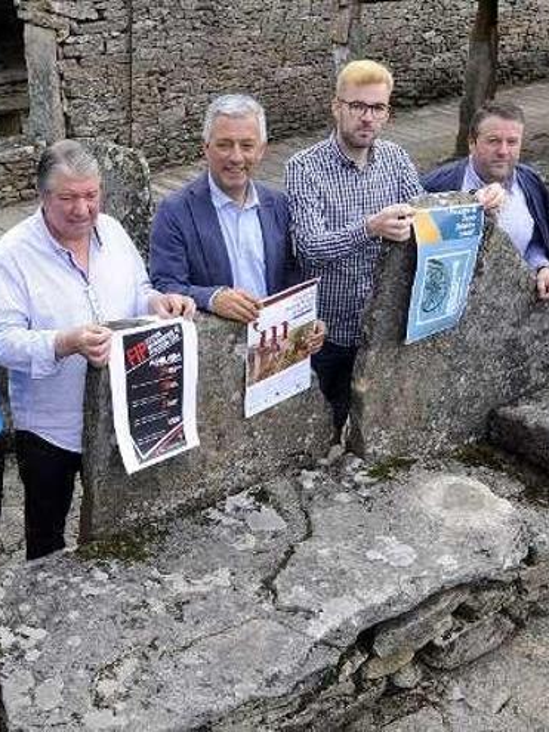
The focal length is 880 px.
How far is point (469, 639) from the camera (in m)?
3.62
